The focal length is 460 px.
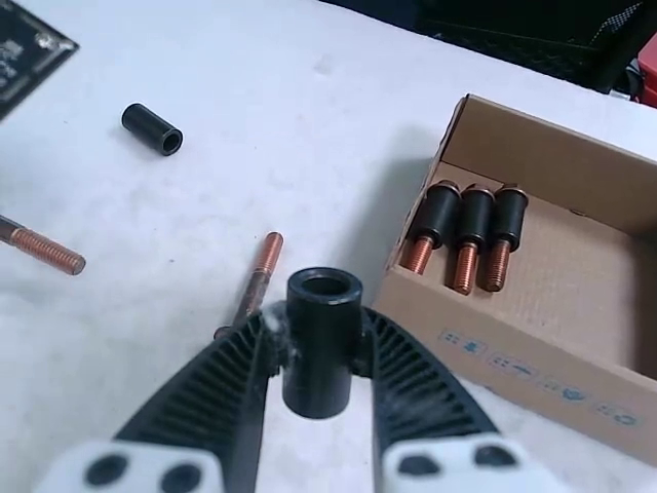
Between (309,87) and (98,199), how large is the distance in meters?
0.156

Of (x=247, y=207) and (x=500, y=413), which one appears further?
(x=247, y=207)

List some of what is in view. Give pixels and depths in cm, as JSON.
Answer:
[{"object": "black sleeve", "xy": [323, 354], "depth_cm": 12.1}]

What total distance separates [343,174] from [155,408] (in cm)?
20.3

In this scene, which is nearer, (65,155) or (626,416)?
(626,416)

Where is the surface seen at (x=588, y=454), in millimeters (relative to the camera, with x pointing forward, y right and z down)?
(195, 105, 87)

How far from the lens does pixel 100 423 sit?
7.07 inches

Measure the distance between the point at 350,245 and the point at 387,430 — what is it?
0.530 ft

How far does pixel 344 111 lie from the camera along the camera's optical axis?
12.18 inches

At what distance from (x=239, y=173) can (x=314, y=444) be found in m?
0.154

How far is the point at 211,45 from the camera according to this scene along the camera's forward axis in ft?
1.109

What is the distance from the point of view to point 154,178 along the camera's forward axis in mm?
258

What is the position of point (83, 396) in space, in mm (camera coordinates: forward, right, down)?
(185, -101, 60)

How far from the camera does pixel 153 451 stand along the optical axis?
78 millimetres

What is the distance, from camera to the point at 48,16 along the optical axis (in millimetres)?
340

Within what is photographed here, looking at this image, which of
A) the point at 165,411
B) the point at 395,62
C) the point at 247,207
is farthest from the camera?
the point at 395,62

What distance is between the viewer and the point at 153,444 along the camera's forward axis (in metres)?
0.081

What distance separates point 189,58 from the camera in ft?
1.071
